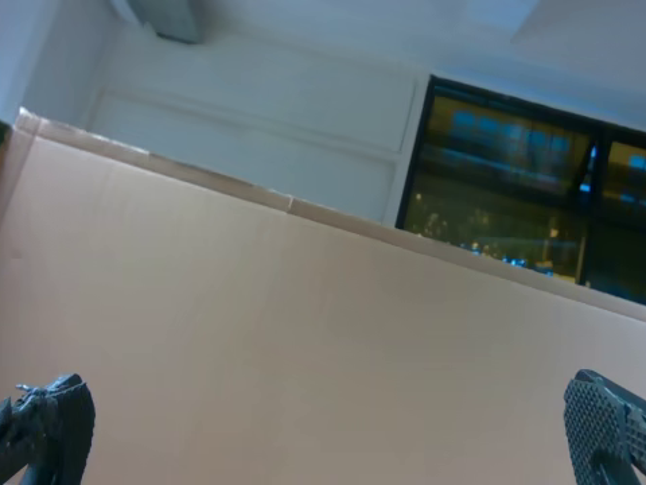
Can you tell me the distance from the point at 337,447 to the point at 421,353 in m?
0.231

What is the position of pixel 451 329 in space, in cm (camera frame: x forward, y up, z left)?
(82.8, -16.6, -24.7)

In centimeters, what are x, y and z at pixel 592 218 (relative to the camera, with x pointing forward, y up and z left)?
(250.4, 13.9, -159.2)

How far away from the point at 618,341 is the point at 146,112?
256.6cm

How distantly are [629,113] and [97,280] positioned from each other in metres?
2.728

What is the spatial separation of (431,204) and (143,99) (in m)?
1.804

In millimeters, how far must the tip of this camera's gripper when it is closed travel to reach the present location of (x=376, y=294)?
739

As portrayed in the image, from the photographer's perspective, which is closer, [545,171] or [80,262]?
[80,262]

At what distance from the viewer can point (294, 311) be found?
0.810 metres

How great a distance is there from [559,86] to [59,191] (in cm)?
244.4

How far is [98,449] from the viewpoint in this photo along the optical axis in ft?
0.291

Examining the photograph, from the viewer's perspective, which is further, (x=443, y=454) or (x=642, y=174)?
(x=642, y=174)

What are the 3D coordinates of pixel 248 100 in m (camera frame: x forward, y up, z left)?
(2.607, 0.842, 0.441)

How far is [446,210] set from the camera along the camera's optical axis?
255.2 centimetres

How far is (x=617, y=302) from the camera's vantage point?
0.864 m

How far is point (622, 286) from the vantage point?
246.5 cm

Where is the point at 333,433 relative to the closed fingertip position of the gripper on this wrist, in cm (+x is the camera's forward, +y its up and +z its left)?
(69.4, -31.2, -1.6)

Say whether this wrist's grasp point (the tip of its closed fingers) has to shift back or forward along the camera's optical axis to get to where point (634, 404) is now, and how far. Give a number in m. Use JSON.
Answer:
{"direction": "back", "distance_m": 0.023}

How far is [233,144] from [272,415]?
6.691 feet

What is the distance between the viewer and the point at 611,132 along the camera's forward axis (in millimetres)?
2524

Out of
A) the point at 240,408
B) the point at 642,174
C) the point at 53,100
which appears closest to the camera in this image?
the point at 240,408

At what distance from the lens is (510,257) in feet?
8.244

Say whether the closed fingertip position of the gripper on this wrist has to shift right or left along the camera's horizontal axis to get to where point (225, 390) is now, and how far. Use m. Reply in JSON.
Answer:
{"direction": "left", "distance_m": 0.176}

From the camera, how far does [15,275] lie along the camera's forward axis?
2.560 ft

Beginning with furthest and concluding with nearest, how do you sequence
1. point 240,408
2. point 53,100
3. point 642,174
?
1. point 642,174
2. point 53,100
3. point 240,408

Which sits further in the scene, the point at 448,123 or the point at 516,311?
the point at 448,123

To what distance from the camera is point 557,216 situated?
2541 mm
